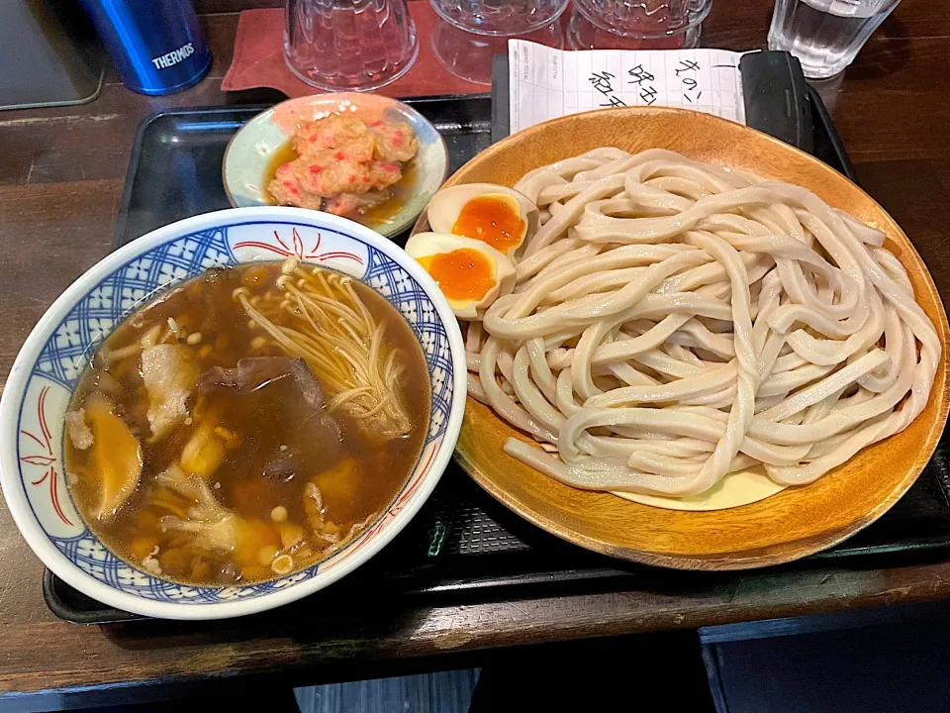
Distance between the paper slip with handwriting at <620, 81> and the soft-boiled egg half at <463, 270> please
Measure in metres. The soft-boiled egg half at <463, 270> lies at a distance from the paper slip with handwriting at <620, 81> of about 0.168 m.
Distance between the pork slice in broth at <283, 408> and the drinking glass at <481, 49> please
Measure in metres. The drinking glass at <481, 49> lies at a distance from the pork slice in broth at <283, 408> of about 0.307 m.
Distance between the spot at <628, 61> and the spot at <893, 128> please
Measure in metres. The spot at <893, 128> lies at a distance from the spot at <628, 61> of about 0.156 m.
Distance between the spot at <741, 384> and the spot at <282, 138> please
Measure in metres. The spot at <282, 138> lies at a distance from the spot at <741, 384> of about 0.267 m.
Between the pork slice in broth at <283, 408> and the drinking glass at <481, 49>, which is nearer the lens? Of the two, the drinking glass at <481, 49> and the pork slice in broth at <283, 408>, the one nearest the camera is the pork slice in broth.
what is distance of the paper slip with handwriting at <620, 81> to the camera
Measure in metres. In this image, the depth of the paper slip with handwriting at <620, 81> is roughly 0.475 m.
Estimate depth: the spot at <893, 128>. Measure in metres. The estimated depth of the spot at <893, 128> from the camera is 0.491 m.
